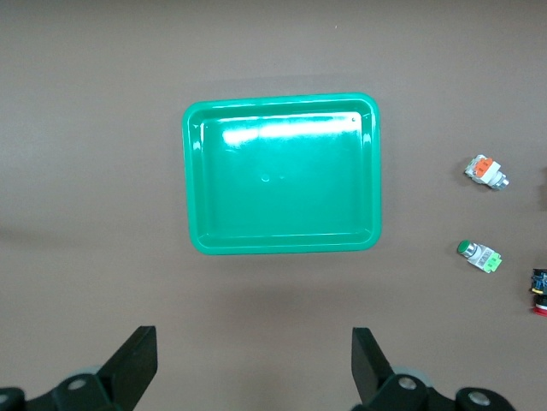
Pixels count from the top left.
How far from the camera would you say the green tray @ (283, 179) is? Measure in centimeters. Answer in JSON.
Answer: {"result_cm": 59.2}
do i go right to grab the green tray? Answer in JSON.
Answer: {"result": true}
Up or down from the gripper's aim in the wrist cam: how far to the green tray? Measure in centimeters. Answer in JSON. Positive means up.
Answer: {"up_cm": 7.7}
